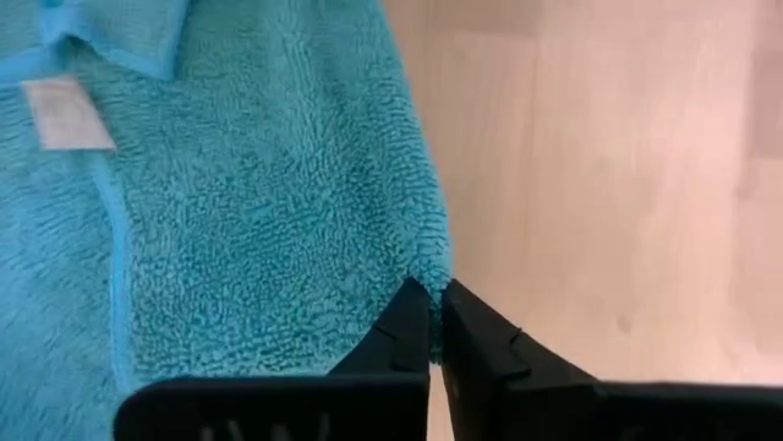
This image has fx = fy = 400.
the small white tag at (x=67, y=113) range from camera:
12.8 centimetres.
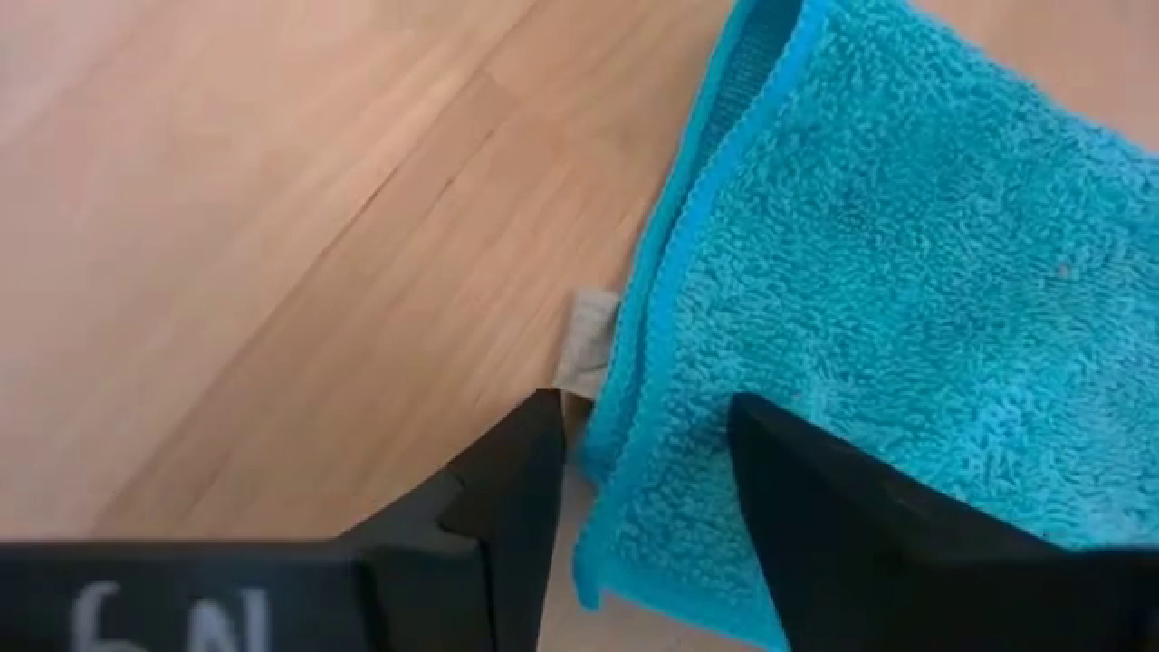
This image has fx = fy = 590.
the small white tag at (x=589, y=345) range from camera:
10.5 centimetres.
